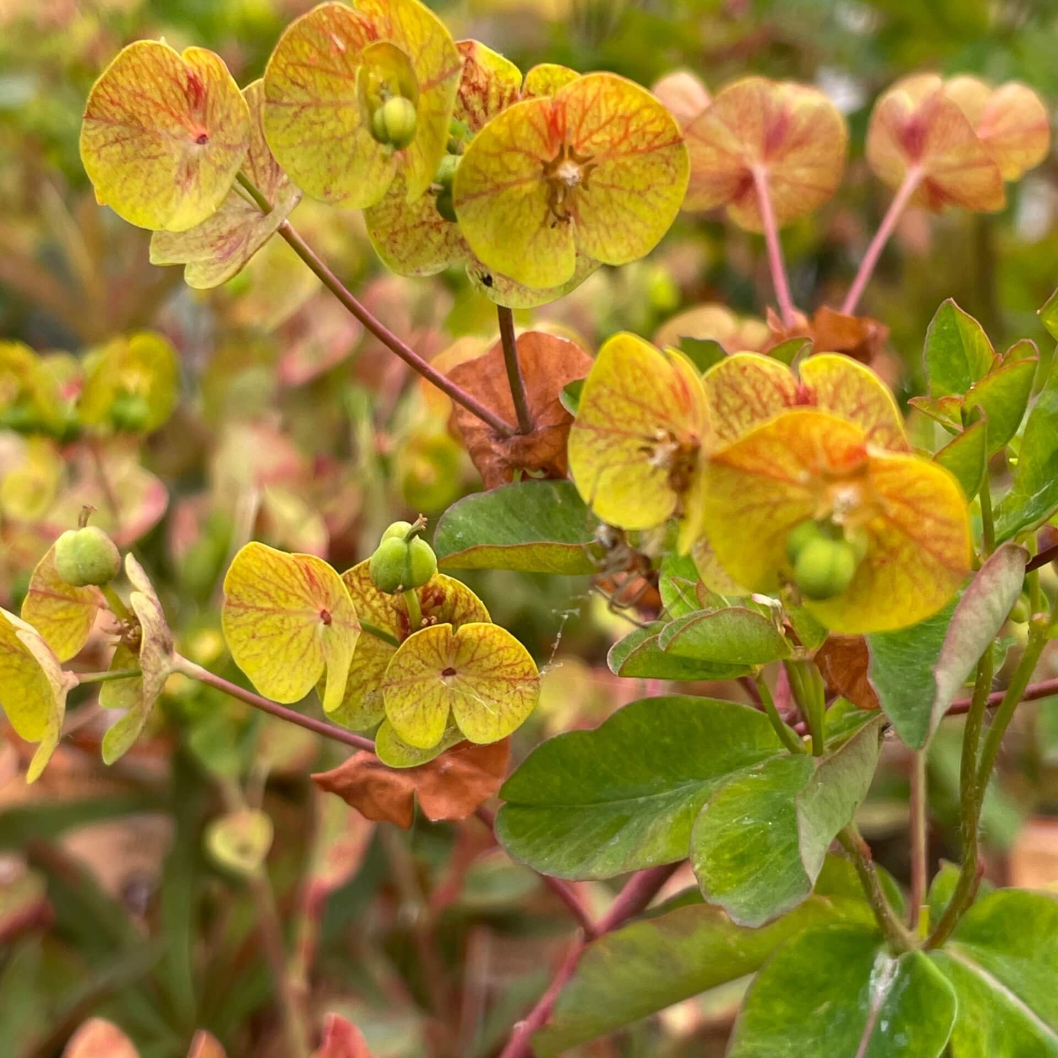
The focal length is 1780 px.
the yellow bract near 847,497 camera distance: 0.12m
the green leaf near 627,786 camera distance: 0.15m
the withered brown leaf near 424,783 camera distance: 0.15m
